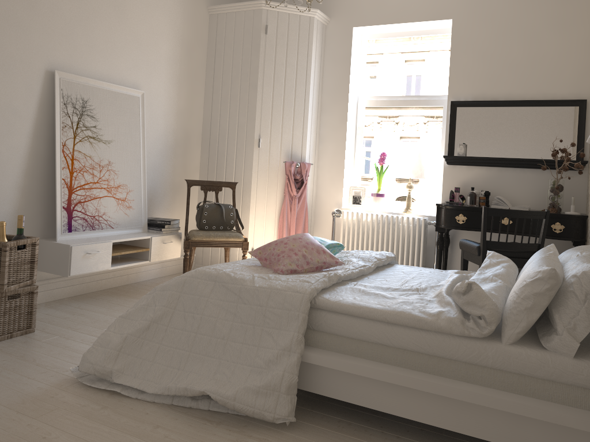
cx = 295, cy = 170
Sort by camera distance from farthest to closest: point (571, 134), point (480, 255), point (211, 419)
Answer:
point (571, 134), point (480, 255), point (211, 419)

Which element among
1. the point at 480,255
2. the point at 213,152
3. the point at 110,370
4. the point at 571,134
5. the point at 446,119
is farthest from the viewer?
the point at 213,152

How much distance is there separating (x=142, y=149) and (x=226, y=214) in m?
0.87

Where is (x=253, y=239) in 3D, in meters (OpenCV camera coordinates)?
(-0.38, 0.65, 4.73)

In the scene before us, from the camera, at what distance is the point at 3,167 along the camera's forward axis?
3.22 m

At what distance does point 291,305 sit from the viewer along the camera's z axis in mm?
2101

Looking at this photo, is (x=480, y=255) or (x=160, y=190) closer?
(x=480, y=255)

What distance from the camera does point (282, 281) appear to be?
2245mm

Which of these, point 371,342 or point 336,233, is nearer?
point 371,342

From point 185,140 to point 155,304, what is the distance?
8.44 ft

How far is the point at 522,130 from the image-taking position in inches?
168

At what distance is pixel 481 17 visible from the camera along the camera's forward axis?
4.46m

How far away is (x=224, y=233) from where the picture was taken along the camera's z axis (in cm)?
413

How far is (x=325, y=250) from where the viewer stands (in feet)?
8.56

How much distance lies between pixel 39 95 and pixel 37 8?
0.57 meters

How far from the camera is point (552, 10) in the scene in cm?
421

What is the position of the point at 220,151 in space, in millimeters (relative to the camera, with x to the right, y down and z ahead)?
(-712, -175, 4886)

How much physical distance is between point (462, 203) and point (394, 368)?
2631 mm

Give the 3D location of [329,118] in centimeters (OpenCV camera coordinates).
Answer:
(34, -52, 509)

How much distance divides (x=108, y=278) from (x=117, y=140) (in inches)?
43.0

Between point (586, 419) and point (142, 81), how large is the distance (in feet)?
12.3

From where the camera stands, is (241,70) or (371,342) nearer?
(371,342)

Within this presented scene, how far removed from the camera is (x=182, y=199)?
15.7ft
